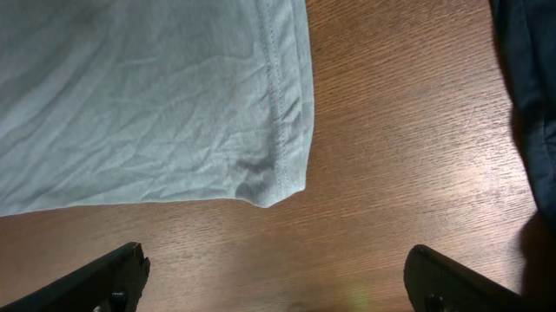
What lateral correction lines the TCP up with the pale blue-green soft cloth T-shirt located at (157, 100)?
Left: 4 inches.
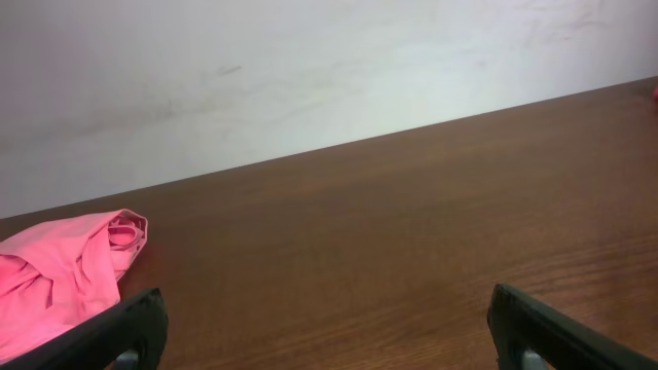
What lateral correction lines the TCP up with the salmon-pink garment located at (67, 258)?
Left: 11 inches.
